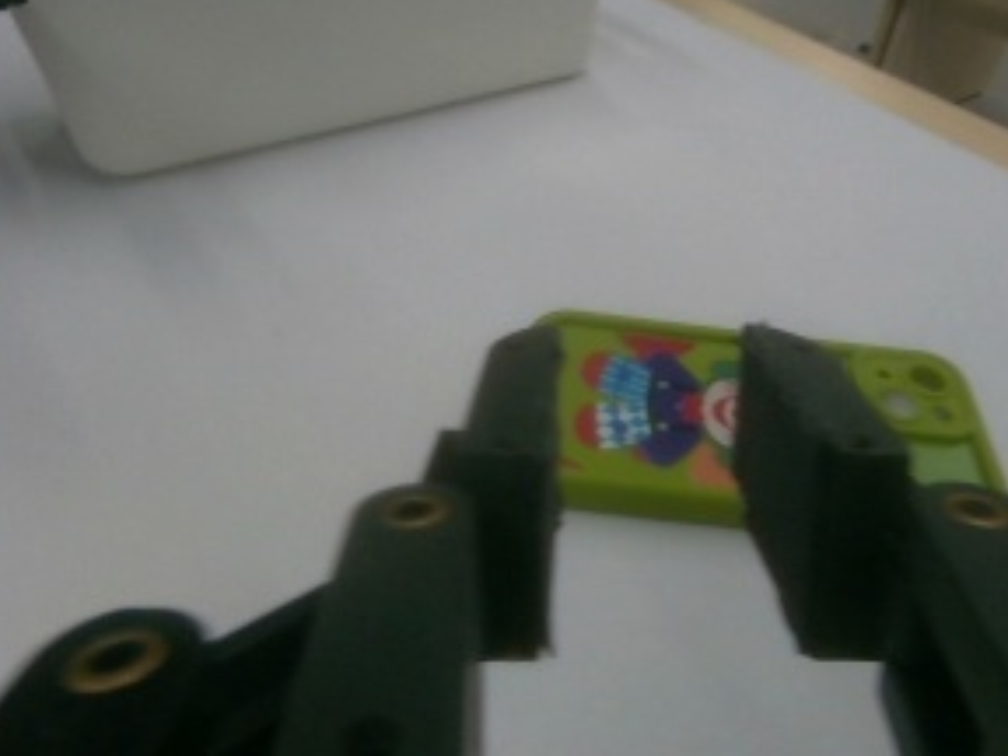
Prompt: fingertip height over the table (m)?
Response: 0.108 metres

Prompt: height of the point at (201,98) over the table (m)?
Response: 0.035 metres

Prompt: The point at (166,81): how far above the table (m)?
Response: 0.044 metres

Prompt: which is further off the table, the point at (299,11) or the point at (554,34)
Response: The point at (299,11)

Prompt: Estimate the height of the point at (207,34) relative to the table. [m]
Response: 0.061 metres

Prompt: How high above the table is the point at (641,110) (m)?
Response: 0.000 metres

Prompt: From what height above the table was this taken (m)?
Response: 0.188 metres

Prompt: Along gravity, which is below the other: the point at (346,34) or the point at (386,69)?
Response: The point at (386,69)

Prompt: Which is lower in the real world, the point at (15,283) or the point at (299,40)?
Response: The point at (15,283)

